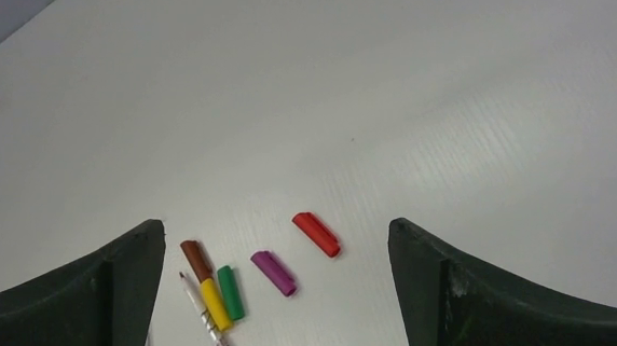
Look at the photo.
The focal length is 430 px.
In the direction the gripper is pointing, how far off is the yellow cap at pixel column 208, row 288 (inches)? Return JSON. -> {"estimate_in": 2.6}
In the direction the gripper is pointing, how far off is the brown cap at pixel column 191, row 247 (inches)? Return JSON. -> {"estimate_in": 4.0}
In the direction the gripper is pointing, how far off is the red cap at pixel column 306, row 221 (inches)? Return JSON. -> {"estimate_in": 3.7}
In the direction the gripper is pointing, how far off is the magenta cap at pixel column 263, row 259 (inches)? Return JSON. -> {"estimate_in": 3.0}
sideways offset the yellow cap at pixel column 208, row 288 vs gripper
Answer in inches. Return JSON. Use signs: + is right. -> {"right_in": -2.2}
